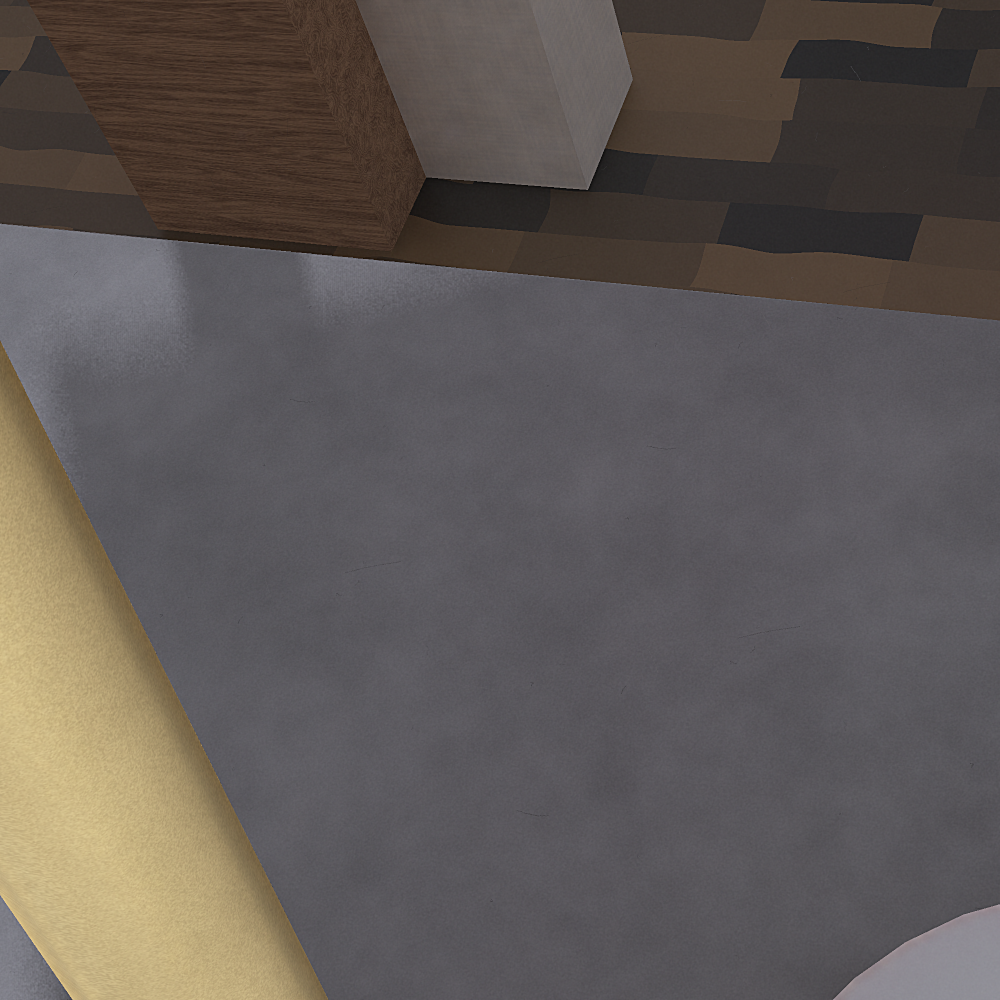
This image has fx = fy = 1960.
What distance separates the spot at (869, 163) from the spot at (857, 993) (inches)? Round it. 60
does the spot at (869, 163) exceed 40 inches in distance from the camera
Reply YES or NO. YES
Along the viewing direction, how far away is the spot at (313, 956) (inches)? Round it. 25
how far between the spot at (313, 956) and the spot at (974, 961)
Give it in inches. Round it. 8
Check whether the spot at (857, 993) lies at a greater depth than the spot at (93, 970). Reply YES or NO. YES
Estimate, in the real 3D scene, the distance from the spot at (907, 102) to the spot at (139, 655). Give it in inches. Round it. 72
depth from camera for the spot at (139, 655)
Give it in inches. Round it. 12
Estimate the camera's range to the spot at (974, 961). Give it in inches. Round it. 22
